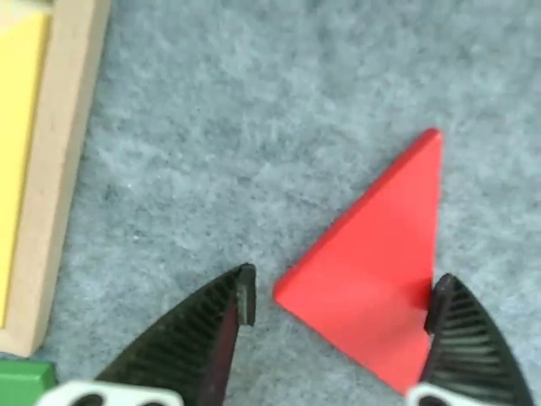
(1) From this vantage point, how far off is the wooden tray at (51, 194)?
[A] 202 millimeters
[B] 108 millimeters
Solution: B
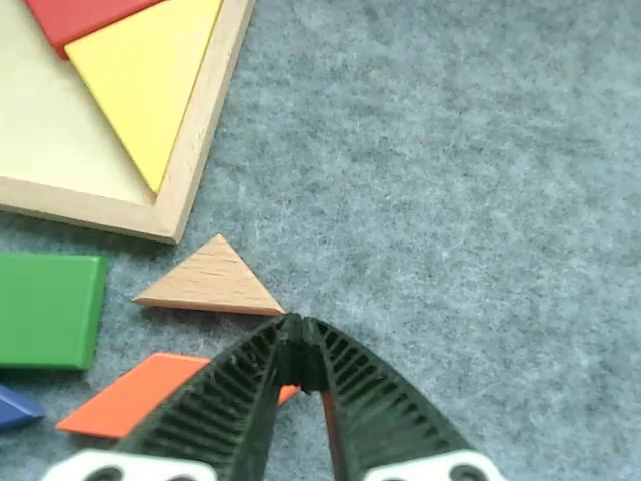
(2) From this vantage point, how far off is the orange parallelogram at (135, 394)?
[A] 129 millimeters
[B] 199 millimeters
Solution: A
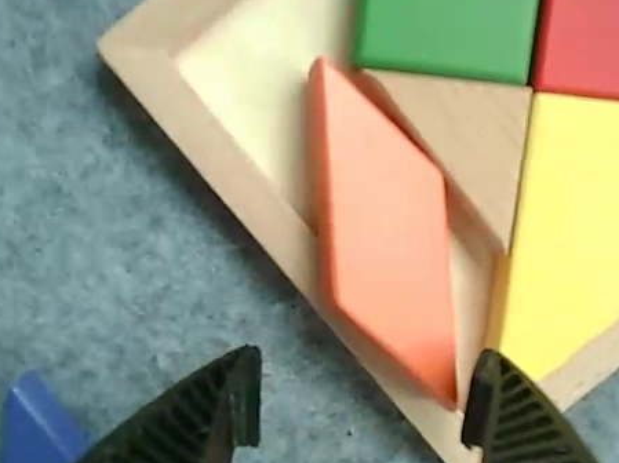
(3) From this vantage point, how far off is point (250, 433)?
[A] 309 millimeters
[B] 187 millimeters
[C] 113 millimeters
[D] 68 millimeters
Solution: C
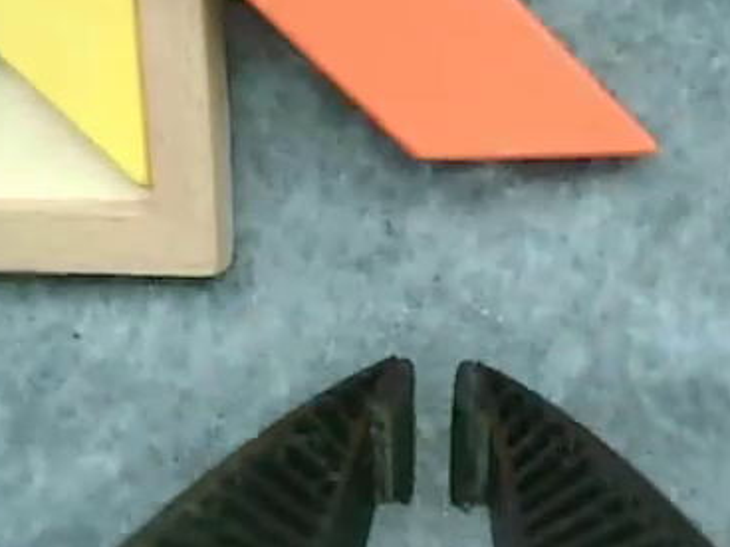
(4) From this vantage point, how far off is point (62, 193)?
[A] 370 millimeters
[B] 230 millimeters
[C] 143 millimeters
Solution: C
